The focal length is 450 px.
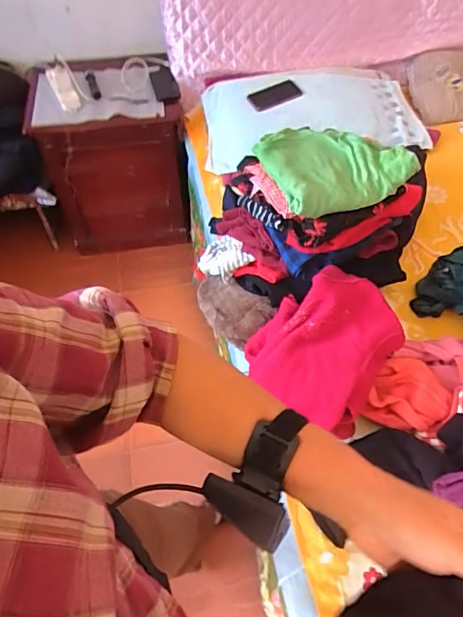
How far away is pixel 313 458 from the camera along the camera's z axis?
334 millimetres

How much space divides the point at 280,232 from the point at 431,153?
725 mm

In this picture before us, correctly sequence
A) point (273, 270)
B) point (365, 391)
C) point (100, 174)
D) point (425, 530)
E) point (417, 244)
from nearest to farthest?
point (425, 530)
point (365, 391)
point (273, 270)
point (417, 244)
point (100, 174)

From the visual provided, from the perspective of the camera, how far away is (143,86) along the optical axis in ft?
5.073

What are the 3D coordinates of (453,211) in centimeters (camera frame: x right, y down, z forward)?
(62.5, -27.3, 125.9)

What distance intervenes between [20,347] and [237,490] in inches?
7.68

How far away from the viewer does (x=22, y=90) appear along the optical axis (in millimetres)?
1412

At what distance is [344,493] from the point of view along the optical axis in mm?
321

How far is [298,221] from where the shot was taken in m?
0.895

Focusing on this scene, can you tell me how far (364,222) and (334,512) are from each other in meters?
0.688

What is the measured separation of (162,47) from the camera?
148.3 cm

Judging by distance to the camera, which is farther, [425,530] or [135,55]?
[135,55]

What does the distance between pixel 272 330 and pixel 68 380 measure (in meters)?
0.647

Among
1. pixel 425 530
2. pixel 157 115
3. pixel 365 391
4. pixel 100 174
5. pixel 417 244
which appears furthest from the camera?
pixel 100 174

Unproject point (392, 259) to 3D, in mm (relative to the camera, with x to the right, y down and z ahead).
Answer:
(367, -113, 1020)

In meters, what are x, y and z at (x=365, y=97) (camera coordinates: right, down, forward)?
(0.415, -0.655, 1.387)

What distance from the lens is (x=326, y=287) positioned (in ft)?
2.944

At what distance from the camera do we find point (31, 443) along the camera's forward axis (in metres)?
0.236

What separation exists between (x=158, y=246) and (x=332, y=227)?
112.0 cm

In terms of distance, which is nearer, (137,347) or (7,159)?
(137,347)

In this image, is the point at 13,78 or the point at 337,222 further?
the point at 13,78

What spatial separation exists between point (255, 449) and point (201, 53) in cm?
145.2

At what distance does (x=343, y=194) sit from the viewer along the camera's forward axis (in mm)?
856
